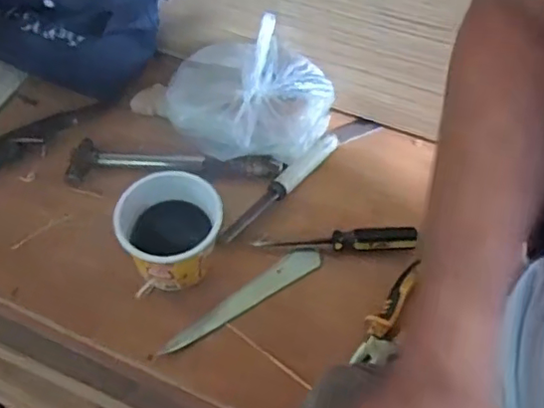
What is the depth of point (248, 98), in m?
0.632
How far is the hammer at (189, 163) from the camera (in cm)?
66.1
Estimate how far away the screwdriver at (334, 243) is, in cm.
60.2
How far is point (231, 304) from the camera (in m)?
0.570
